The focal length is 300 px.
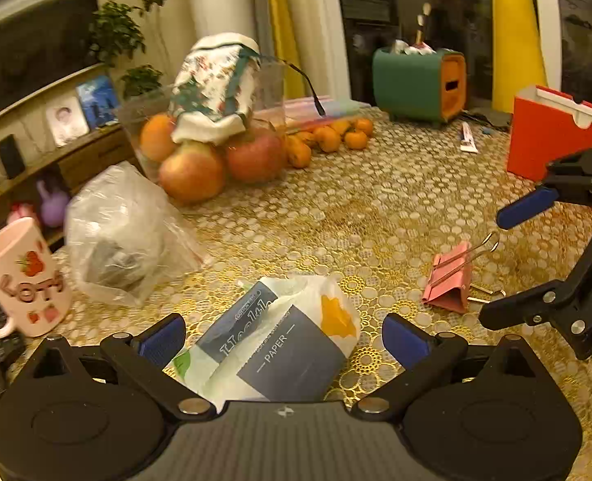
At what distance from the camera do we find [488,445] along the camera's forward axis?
0.132 feet

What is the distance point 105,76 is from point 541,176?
181.4 centimetres

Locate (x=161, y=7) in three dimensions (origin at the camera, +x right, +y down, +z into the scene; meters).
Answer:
(-0.698, -1.246, 1.154)

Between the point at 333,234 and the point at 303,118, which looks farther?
the point at 303,118

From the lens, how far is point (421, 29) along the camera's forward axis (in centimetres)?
51.7

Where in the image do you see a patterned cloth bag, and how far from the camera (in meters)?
(213, 85), 0.326 meters

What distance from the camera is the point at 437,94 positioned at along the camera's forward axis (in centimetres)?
43.7

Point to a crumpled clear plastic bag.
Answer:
[124, 236]

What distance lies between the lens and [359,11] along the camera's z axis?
4.970 ft

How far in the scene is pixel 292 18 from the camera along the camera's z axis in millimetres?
1303

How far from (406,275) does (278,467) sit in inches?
8.08

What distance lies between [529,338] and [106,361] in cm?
23.7

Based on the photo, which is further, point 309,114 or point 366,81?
point 366,81

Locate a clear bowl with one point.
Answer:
[271, 89]

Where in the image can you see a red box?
(548, 134)

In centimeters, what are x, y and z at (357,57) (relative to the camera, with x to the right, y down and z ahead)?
(39.0, -113.5, 163.2)

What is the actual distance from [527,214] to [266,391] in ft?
0.73

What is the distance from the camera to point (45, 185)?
3.304 feet

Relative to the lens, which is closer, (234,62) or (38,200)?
(234,62)

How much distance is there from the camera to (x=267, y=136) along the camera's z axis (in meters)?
0.36

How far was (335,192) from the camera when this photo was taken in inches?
13.57
